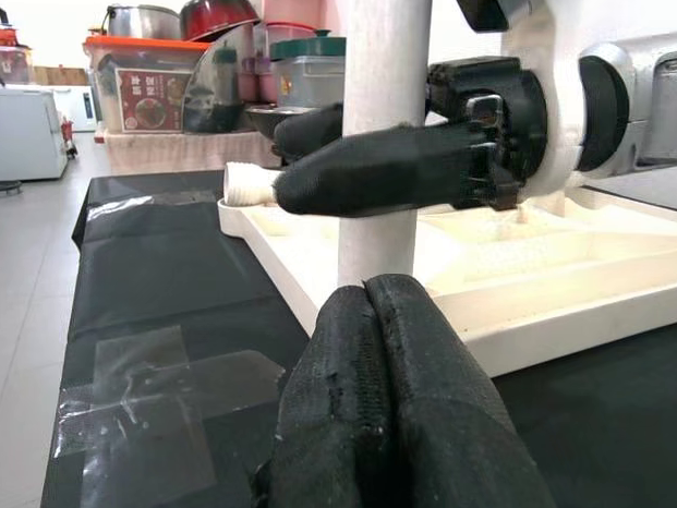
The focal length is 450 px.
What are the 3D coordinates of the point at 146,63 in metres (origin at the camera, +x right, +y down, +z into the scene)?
(-0.532, -0.527, 1.228)

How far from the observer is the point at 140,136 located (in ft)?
4.092

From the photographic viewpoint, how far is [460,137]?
0.156 m

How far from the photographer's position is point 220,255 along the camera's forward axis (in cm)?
45.9

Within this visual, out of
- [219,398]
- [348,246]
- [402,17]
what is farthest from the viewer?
[219,398]

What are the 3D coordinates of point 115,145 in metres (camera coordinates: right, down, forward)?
(-0.619, -0.299, 1.224)

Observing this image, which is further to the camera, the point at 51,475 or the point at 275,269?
the point at 275,269

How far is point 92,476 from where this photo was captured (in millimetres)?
216

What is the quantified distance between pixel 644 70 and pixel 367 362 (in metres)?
0.178

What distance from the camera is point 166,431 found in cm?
24.3

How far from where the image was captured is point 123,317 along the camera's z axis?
349 millimetres

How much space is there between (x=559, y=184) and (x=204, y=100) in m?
1.327

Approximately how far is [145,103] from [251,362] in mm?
1184

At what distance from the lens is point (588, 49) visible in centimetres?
18.4

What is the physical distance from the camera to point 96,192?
66.5cm

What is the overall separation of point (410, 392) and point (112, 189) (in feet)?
2.397

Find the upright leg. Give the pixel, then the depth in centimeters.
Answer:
(386, 71), 17.4 centimeters

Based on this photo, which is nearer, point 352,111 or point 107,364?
point 352,111
